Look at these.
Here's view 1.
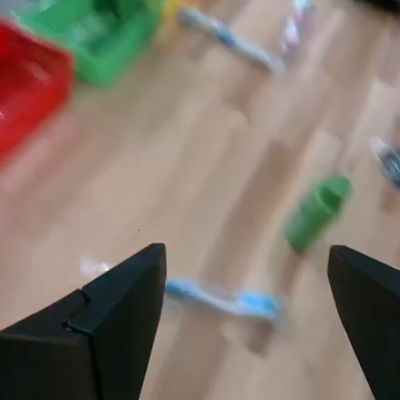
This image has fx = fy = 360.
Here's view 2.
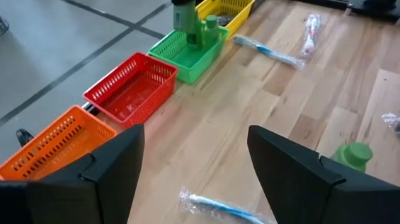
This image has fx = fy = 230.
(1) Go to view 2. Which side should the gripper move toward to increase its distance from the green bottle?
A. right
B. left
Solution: B. left
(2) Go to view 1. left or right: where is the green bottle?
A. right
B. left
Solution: A. right
